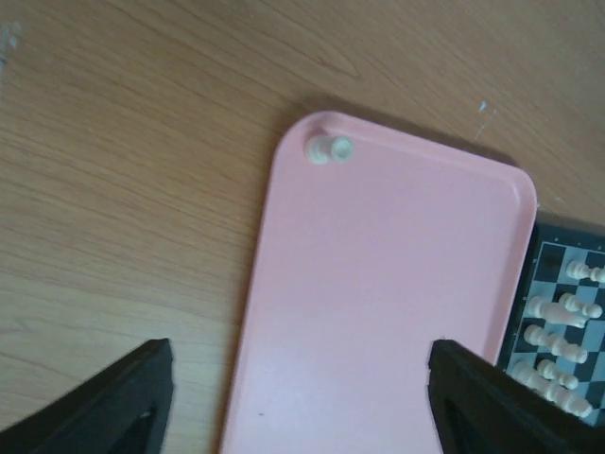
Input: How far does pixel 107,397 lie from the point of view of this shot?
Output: In this image, the depth of pixel 107,397 is roughly 6.3 cm.
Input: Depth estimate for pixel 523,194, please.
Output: The camera is separated from pixel 523,194 by 28.8 cm.
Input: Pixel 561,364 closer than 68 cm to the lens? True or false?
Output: True.
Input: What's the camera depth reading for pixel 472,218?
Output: The estimated depth of pixel 472,218 from the camera is 27.9 cm.
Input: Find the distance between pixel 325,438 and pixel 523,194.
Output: From pixel 325,438 to pixel 523,194 it is 23.8 cm.
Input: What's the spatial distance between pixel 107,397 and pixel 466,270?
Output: The actual distance between pixel 107,397 and pixel 466,270 is close to 27.7 cm.
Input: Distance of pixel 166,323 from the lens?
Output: The range from the camera to pixel 166,323 is 20.6 cm.
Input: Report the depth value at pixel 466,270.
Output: The photo places pixel 466,270 at a depth of 28.7 cm.
